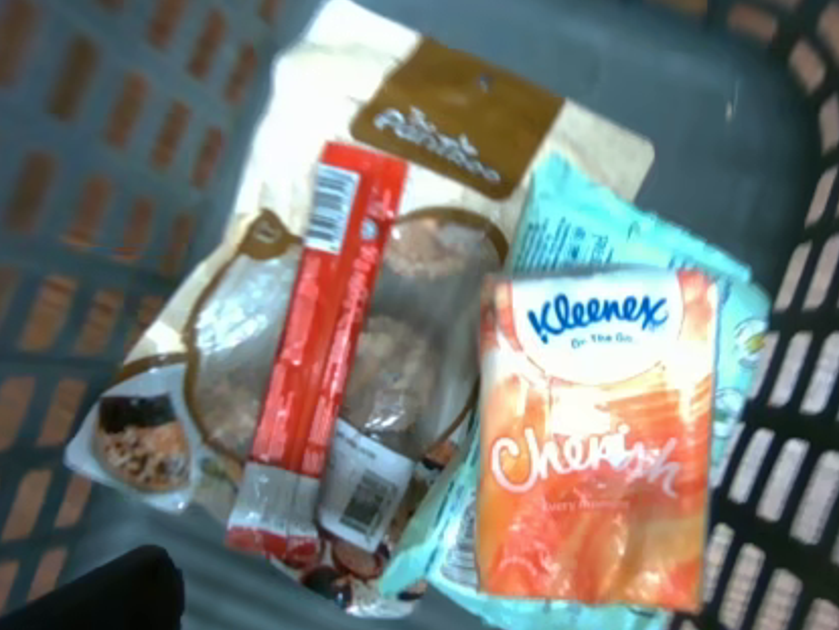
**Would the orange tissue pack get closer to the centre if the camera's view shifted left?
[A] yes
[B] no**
[B] no

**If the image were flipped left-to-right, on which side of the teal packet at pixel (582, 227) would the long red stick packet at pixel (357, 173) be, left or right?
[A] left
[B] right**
[B] right

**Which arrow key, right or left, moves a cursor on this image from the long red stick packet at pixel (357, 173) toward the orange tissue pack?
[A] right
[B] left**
[A] right

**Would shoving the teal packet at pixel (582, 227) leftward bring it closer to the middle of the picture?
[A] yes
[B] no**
[A] yes

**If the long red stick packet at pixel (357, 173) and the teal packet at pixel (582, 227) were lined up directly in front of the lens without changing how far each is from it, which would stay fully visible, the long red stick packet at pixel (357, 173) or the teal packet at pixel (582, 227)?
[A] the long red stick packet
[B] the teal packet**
[B] the teal packet

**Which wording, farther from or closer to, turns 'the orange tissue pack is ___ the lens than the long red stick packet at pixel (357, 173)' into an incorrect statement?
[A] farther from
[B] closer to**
[A] farther from

